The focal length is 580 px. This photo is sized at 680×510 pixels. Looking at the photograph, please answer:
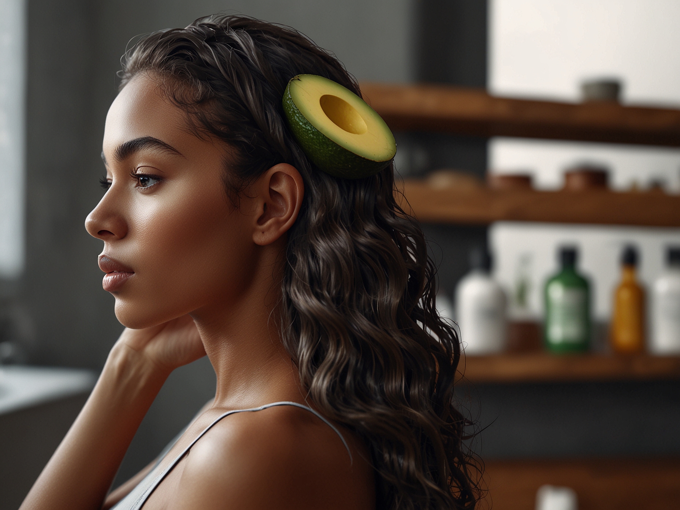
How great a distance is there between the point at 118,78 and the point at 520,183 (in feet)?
3.76

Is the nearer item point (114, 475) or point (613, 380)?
point (114, 475)

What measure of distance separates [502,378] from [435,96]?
740 millimetres

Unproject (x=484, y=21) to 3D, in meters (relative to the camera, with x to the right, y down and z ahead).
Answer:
(0.43, -0.69, 1.70)

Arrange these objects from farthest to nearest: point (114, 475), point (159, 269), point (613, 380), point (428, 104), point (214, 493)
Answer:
point (613, 380)
point (428, 104)
point (114, 475)
point (159, 269)
point (214, 493)

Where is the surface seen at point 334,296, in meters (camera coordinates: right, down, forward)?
(-0.01, 0.04, 0.55)

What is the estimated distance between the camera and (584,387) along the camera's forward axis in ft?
5.78

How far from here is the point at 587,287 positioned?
4.84 feet

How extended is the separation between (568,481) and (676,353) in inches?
18.2

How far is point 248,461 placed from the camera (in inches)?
18.0

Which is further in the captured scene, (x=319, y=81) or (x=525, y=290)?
(x=525, y=290)

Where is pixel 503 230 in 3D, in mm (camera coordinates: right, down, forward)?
(483, -71, 1704)

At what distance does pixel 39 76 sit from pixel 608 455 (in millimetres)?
2020

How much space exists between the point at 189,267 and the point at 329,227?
0.14 meters

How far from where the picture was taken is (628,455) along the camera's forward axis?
1.79m

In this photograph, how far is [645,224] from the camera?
158 centimetres

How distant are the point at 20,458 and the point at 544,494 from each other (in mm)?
1285

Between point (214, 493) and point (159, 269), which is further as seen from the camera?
point (159, 269)

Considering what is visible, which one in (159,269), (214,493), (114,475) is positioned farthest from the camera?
(114,475)

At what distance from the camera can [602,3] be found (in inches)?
67.4

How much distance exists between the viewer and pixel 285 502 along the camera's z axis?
1.49 ft

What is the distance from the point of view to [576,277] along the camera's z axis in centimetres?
147

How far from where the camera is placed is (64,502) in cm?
73
